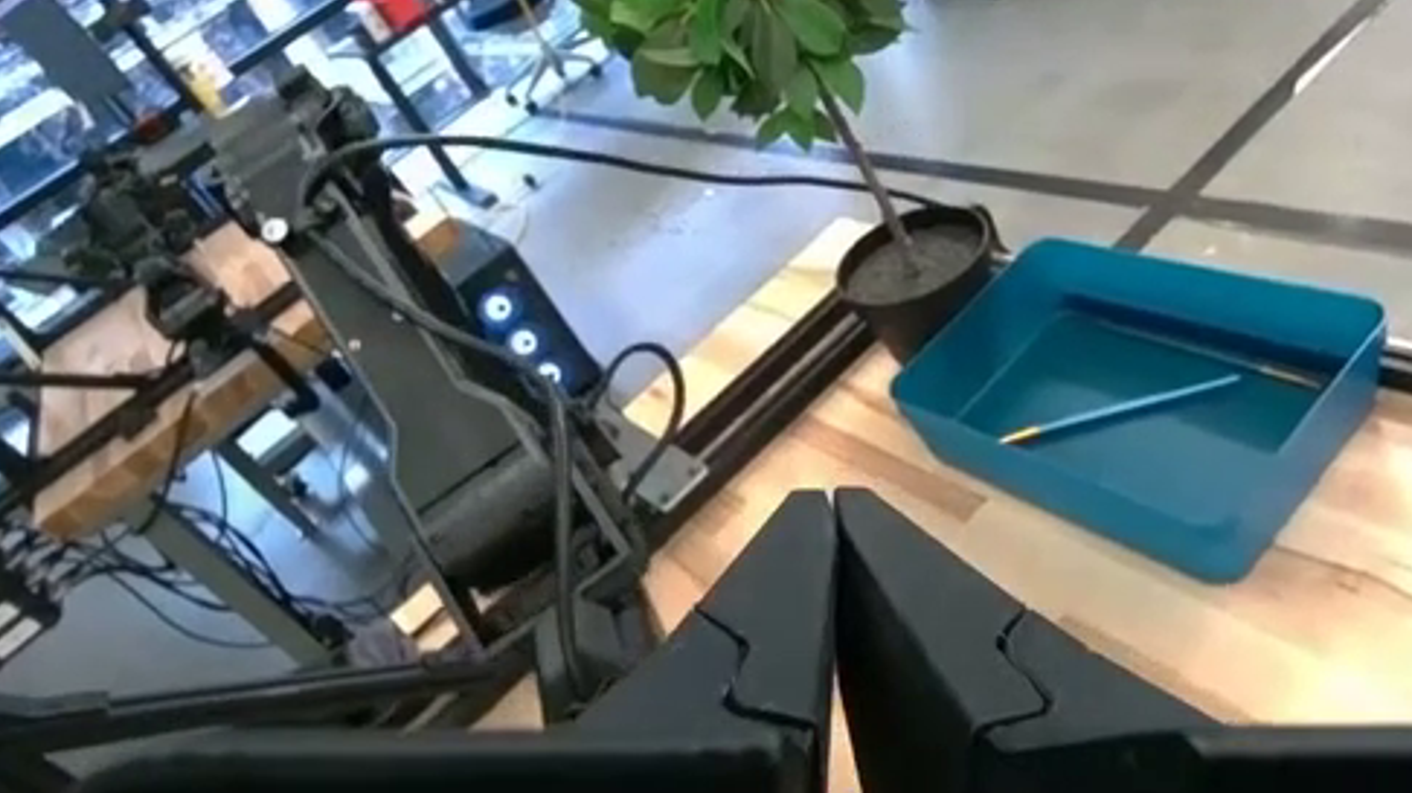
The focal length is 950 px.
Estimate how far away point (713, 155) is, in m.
3.518
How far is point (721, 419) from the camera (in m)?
0.806
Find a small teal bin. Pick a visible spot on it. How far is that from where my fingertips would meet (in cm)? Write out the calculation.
Where the fingertips would meet: at (849, 538), depth ≈ 10.9 cm
Small teal bin: at (1105, 326), depth ≈ 70.5 cm
Ahead = object depth - fingertip depth = 70.5 - 10.9 = 59.6 cm
Right of the fingertips ≈ 25.0 cm
Down from the fingertips ≈ -5.6 cm
Total distance = √(ahead² + right² + down²) = √(59.6² + 25.0² + (-5.6)²) = 64.9 cm
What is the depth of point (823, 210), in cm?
288.5
